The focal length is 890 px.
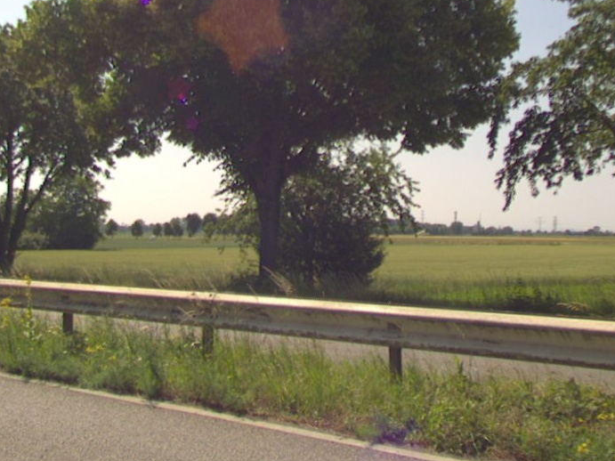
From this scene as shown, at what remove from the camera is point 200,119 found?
2502 cm

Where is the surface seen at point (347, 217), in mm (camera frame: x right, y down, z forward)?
(1622, -556, 38173)

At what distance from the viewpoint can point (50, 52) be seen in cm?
2337

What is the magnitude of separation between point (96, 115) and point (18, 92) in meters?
3.51

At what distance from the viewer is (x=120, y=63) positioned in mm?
24670

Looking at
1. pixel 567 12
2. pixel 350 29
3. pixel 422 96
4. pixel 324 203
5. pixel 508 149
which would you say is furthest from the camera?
pixel 324 203

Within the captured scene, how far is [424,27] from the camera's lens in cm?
2388

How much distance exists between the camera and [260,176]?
26.1 m

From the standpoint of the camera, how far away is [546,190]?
2070 cm

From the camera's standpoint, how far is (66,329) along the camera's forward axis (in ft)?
30.3

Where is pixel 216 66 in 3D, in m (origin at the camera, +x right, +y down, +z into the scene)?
(-2.39, -4.17, 22.91)

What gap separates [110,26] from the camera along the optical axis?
22088 mm

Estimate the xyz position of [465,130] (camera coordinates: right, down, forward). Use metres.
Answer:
(4.51, -2.83, 26.15)

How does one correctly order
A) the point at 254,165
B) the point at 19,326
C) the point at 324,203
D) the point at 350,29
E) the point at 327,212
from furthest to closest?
the point at 327,212
the point at 324,203
the point at 254,165
the point at 350,29
the point at 19,326

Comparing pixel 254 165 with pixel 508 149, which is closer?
pixel 508 149

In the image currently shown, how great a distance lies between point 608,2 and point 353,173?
21.8m

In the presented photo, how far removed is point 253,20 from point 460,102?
8306 millimetres

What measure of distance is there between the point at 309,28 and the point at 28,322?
12418mm

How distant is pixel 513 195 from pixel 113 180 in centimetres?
1727

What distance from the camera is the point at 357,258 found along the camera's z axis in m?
35.9

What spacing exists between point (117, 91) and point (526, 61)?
1436 centimetres

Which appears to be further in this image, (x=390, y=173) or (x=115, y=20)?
(x=390, y=173)

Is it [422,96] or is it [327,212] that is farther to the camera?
[327,212]
